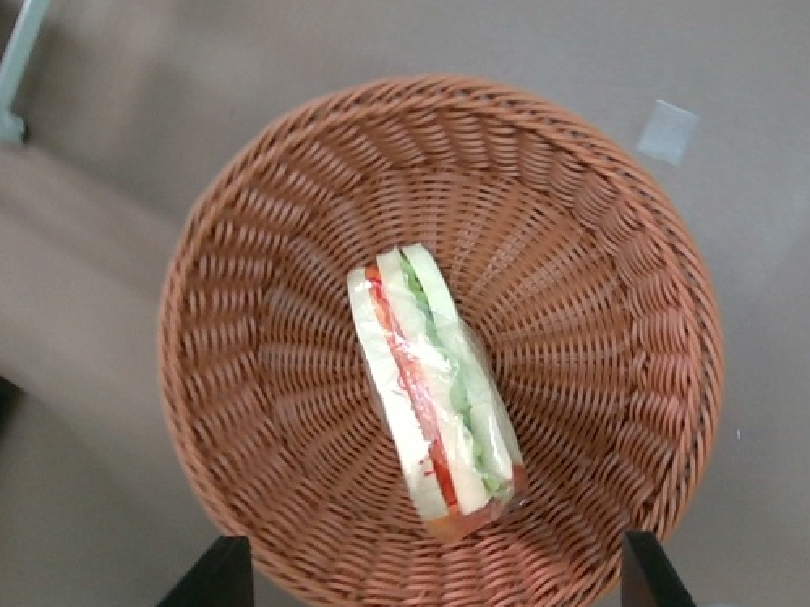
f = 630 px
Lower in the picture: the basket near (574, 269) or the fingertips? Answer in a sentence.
The fingertips are lower in the picture.
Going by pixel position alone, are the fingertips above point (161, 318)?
No.
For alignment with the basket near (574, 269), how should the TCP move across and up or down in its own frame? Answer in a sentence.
Move 6.6 cm right and 4.4 cm up to align with the basket.
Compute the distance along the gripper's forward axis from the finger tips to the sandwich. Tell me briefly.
About 11.5 cm.
